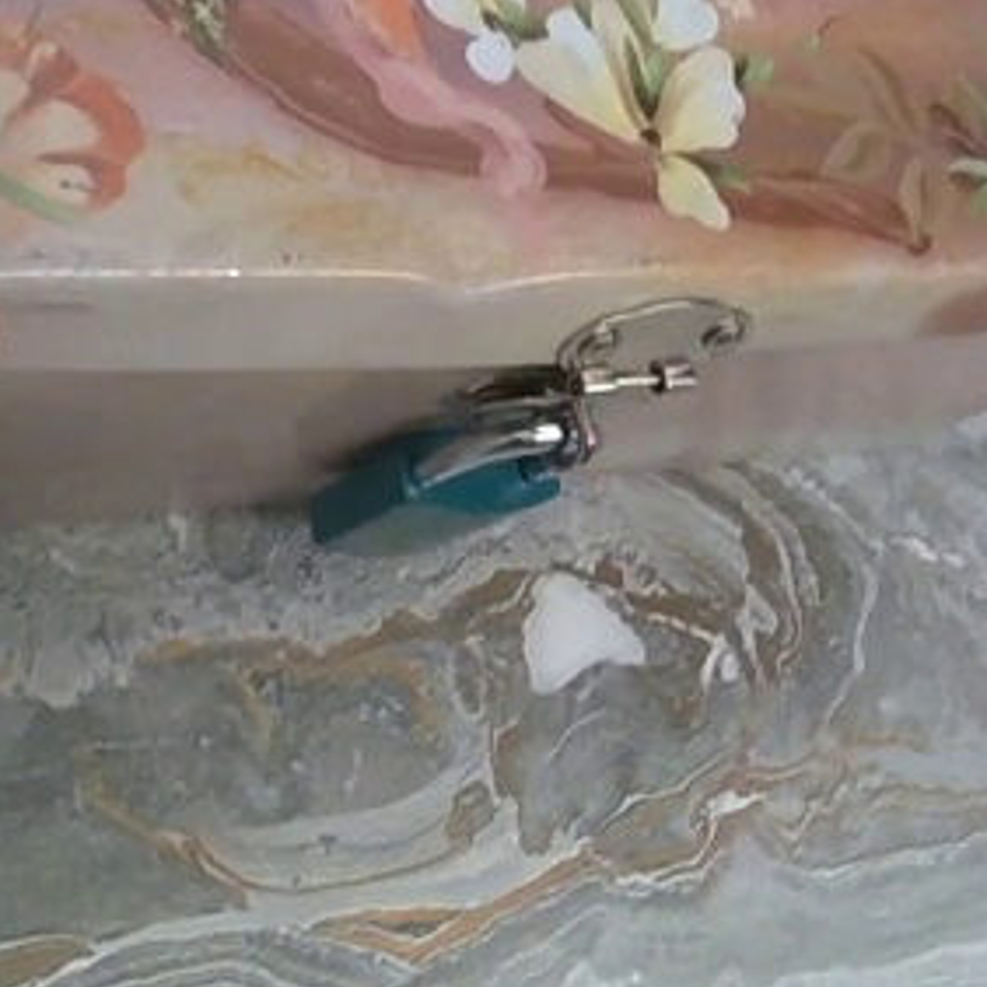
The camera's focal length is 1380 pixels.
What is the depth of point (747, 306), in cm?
14.5
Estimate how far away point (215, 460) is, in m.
0.170
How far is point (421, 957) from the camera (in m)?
0.190
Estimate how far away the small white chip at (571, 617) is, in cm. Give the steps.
Real size ≈ 1.6 cm
Opposite edges: (555, 570), (589, 670)
Size in pixels = √((589 − 555)² + (670 − 570)²) = 106 px
Depth = focal length × real size / size in pixels = 1380 × 1.6 / 106 = 20.8 cm
